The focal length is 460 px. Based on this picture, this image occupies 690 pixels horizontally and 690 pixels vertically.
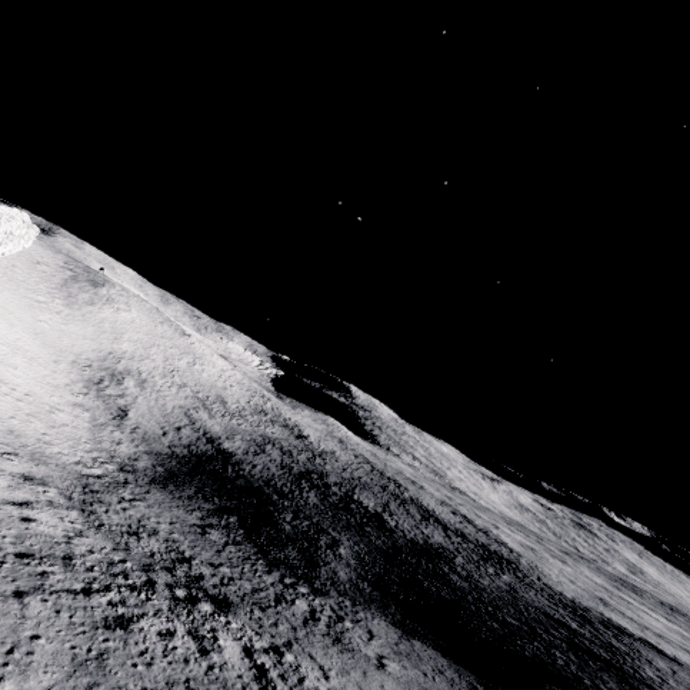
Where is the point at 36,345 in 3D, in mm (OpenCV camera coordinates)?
(-39553, 220, 55951)

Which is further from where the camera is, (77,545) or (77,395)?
(77,395)

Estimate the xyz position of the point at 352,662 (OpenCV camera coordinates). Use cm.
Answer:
(32, 1585, 2163)

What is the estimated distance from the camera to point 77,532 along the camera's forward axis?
2153cm

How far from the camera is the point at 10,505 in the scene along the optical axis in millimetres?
19995

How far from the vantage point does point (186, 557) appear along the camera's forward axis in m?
26.8

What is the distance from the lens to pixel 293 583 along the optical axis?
31.7 metres

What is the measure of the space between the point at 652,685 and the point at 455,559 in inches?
896

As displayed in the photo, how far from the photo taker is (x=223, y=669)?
1464cm

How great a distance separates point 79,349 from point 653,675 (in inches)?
3000

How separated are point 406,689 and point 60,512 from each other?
20017 millimetres

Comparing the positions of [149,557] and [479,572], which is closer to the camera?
[149,557]

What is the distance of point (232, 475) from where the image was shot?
56.6m

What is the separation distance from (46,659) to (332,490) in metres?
59.0

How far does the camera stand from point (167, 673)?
1250 cm

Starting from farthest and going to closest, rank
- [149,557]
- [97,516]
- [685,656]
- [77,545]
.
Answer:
[685,656], [97,516], [149,557], [77,545]

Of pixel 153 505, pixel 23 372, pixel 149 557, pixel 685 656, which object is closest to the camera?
pixel 149 557

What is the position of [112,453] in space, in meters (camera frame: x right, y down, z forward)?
(-24.69, 11.64, 45.92)

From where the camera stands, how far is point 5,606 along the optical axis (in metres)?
11.4

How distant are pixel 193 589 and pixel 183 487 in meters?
25.3

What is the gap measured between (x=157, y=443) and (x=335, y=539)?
84.1 ft

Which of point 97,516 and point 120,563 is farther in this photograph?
point 97,516

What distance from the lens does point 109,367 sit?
6596 cm
